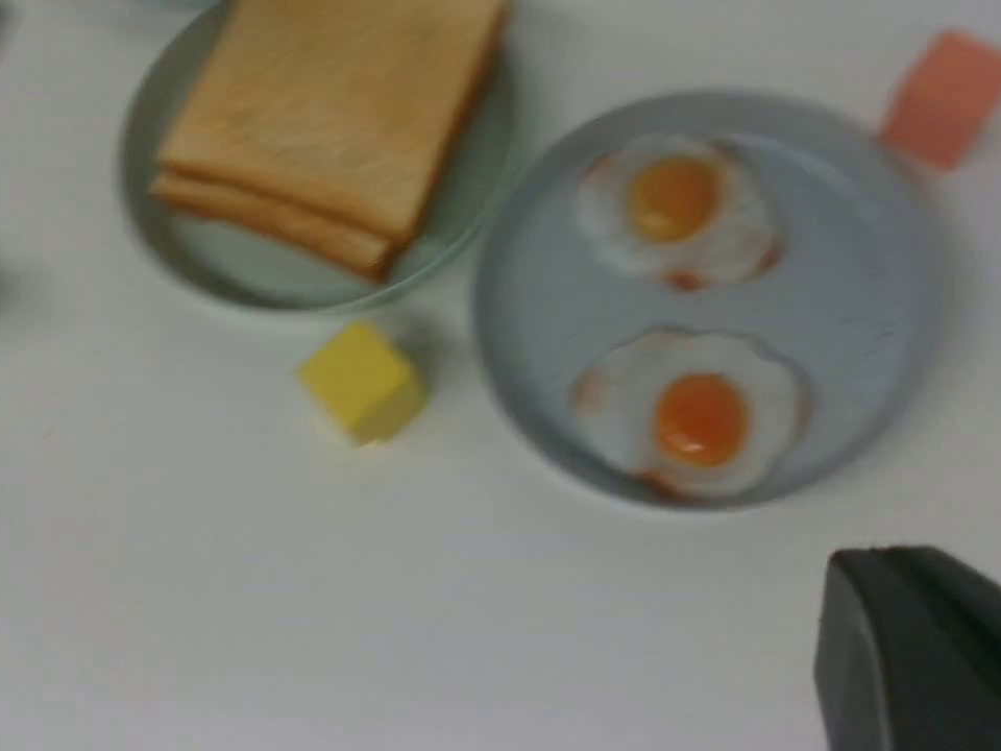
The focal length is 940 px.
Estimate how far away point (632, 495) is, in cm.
36.2
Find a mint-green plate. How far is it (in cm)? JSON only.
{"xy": [249, 269], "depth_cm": 43.4}
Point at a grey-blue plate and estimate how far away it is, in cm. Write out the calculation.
Location: (843, 306)
Opposite edges: (475, 289), (940, 309)
Span in pixels = sqrt((940 - 475)^2 + (309 - 289)^2) = 465 px
Physical span: about 18.7 cm
Distance = focal length * physical span / span in pixels = 940 * 18.7 / 465 = 37.8 cm
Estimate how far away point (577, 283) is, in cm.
40.9
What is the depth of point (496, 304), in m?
0.403
